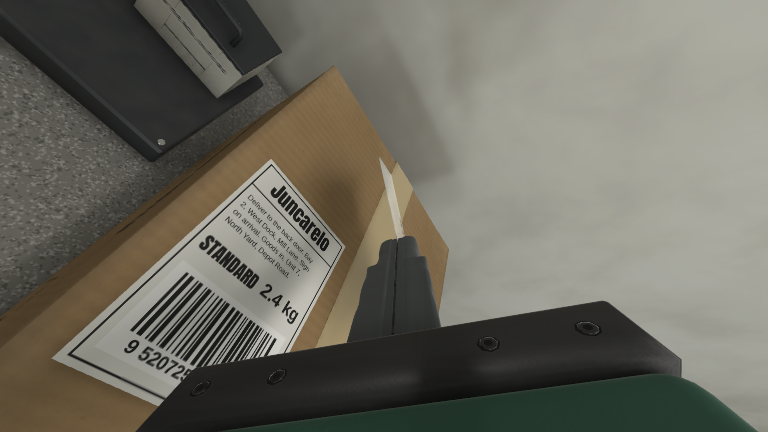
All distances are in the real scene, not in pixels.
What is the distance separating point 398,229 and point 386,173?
0.041m

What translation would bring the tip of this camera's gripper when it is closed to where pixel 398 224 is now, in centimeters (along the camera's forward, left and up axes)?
(2.6, 0.1, 1.9)

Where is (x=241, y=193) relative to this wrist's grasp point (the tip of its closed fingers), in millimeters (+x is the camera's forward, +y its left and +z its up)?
(5, 107, 40)

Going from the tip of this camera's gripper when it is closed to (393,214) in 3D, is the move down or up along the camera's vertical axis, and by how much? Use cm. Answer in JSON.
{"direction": "up", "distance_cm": 2.6}

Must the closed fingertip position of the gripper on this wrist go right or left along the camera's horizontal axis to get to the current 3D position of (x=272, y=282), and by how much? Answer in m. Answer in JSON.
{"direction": "left", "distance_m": 0.089}

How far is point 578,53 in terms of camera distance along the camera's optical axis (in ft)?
1.345

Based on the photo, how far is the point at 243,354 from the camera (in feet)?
0.554

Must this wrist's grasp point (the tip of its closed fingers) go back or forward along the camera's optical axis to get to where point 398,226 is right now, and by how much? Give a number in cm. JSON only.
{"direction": "forward", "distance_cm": 2.2}

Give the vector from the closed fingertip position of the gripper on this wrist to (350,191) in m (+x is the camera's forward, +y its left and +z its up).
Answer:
(0.101, 0.045, 0.050)

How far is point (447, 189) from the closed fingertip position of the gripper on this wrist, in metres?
0.495

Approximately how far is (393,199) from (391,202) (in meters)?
0.024

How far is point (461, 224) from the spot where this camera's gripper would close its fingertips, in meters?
0.565

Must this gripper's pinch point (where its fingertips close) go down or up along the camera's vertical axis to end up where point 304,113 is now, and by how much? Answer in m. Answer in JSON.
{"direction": "up", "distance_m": 0.118}

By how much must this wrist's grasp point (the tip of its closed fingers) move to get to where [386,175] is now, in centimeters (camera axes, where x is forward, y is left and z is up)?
(1.5, 1.0, 5.4)

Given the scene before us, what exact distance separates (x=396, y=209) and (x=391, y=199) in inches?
1.09

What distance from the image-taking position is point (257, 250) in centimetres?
18.9

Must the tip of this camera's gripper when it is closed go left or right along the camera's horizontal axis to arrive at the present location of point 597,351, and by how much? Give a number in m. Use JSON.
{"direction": "right", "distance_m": 0.029}

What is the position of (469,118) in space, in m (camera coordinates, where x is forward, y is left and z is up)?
(0.521, -0.159, 0.181)

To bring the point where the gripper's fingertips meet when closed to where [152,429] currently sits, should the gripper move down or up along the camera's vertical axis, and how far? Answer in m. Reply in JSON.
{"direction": "down", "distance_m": 0.021}

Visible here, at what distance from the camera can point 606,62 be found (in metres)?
0.408
